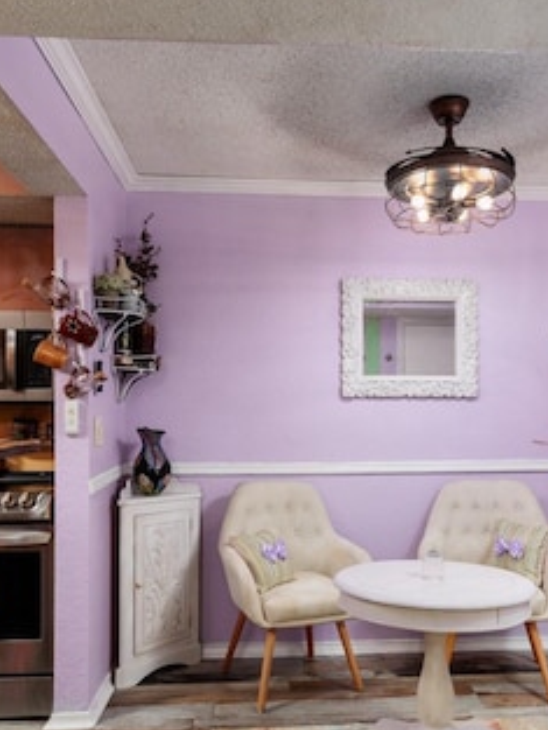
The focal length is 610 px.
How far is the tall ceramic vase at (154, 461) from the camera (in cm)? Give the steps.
Edges: (155, 428), (148, 496)
Actual size ~ 34.7 cm
Size in pixels = sqrt((155 - 148)**2 + (496 - 428)**2) = 68 px
Distance from the camera = focal length * actual size / size in pixels = 610 * 34.7 / 68 = 311.3 cm
